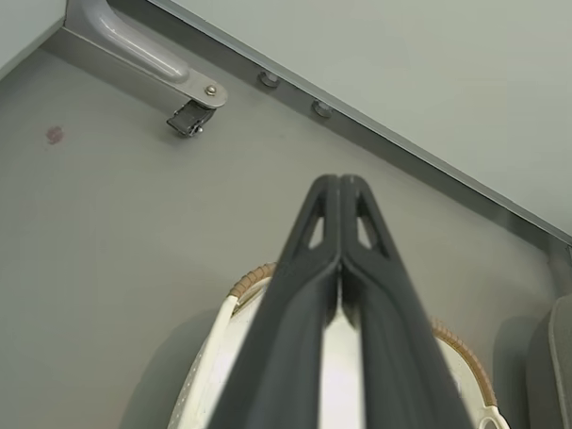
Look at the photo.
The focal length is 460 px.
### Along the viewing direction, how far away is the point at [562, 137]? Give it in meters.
Roughly 0.657 m.

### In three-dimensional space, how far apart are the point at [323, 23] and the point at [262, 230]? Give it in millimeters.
That's roughly 292 mm.

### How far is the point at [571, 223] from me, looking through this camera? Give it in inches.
The camera is 31.4 in from the point at [571, 223].

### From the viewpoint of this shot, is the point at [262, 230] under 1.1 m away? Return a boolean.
true

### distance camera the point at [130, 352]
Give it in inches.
Somewhere near 18.9 in.

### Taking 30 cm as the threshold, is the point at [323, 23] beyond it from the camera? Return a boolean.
true

